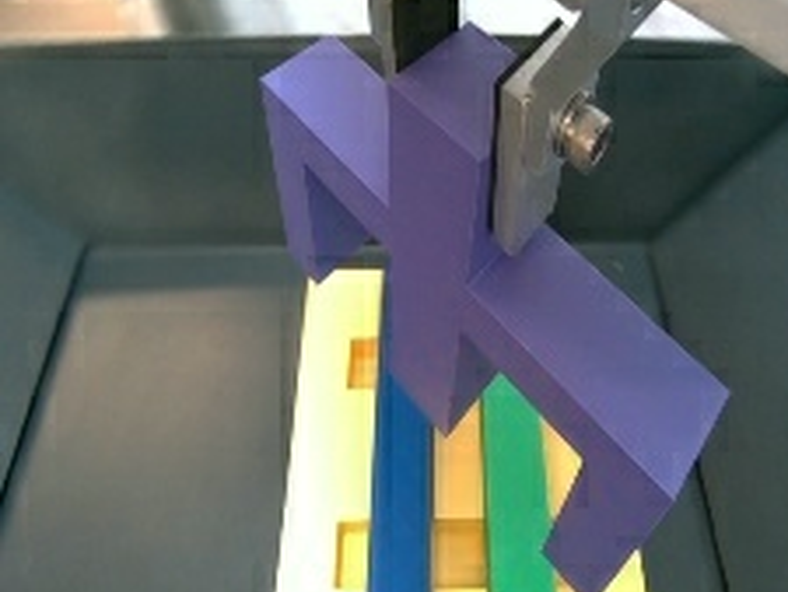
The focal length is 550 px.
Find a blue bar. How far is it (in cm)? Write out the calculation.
Pixel: (401, 562)
Opposite edges: (372, 476), (432, 476)
Apparent span = 432 - 372 = 60 px
Real span: about 3.7 cm
Distance from the camera = focal length * real span / apparent span = 550 * 3.7 / 60 = 33.9 cm
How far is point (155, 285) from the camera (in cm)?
49.5
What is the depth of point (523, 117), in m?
0.113
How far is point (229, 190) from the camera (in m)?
0.480
